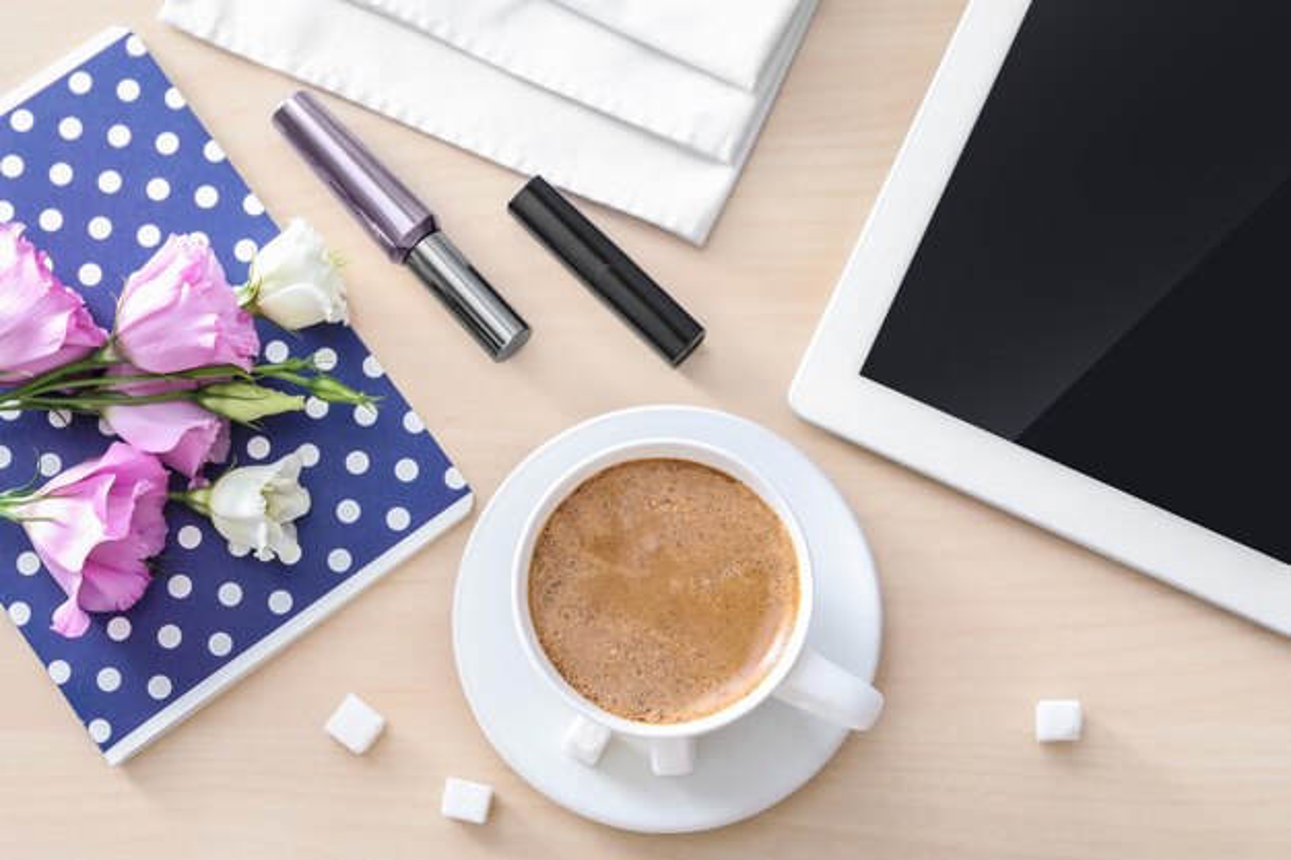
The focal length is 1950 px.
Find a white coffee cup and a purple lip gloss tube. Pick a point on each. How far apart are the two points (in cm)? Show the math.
White coffee cup: pixel (780, 681), depth ≈ 60.9 cm
Purple lip gloss tube: pixel (401, 223), depth ≈ 67.7 cm
Difference across the image ≈ 19.7 cm
Depth difference = 67.7 - 60.9 = 6.8 cm
Distance = sqrt(difference across the image^2 + depth difference^2) = sqrt(19.7^2 + 6.8^2) = 20.8 cm
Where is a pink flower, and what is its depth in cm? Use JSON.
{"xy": [100, 533], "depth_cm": 63.1}
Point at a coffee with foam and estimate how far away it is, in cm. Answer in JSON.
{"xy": [663, 590], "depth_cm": 63.9}
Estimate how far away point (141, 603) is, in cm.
68.0
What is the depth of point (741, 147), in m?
0.679
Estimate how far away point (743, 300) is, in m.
0.686
